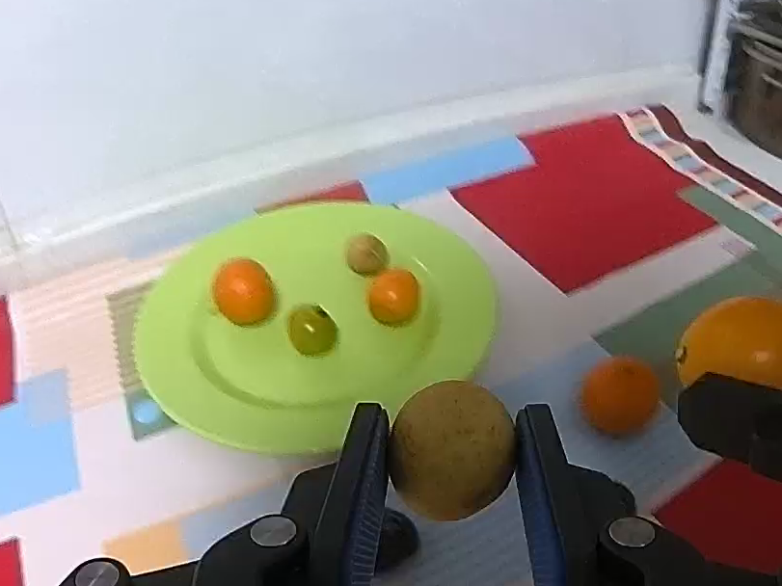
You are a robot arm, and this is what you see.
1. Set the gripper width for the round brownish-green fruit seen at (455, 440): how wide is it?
2.5 cm
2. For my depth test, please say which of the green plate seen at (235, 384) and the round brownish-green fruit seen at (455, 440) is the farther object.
The green plate, I'd say.
